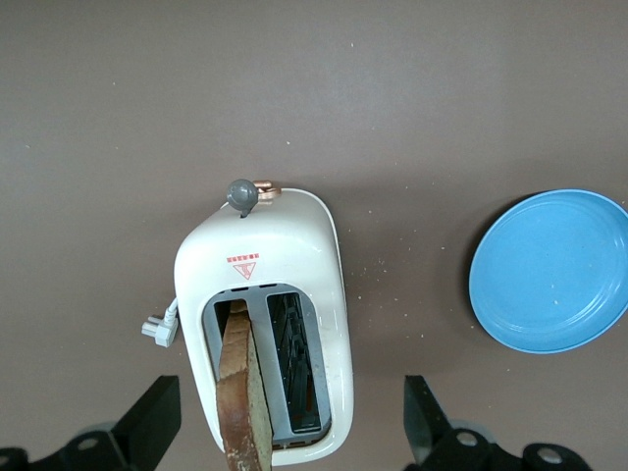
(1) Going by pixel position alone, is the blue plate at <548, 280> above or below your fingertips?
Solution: Above
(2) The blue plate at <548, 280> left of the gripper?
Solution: Nope
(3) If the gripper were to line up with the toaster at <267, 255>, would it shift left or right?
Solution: left
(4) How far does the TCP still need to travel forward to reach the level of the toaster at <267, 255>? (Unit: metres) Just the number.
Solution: 0.118
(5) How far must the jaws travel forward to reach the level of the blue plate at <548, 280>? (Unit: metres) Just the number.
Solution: 0.290
